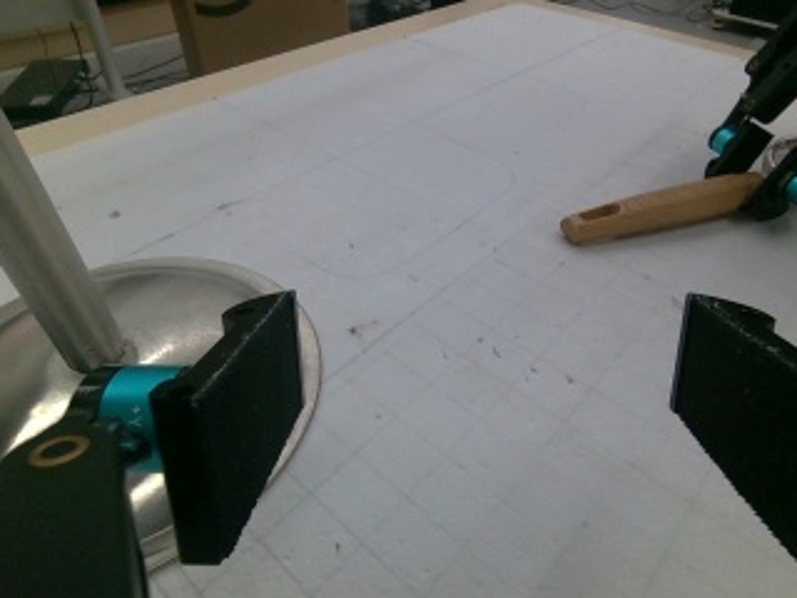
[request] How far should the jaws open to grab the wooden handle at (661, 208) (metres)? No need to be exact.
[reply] 0.02m
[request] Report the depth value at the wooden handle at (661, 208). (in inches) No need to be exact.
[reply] 11in
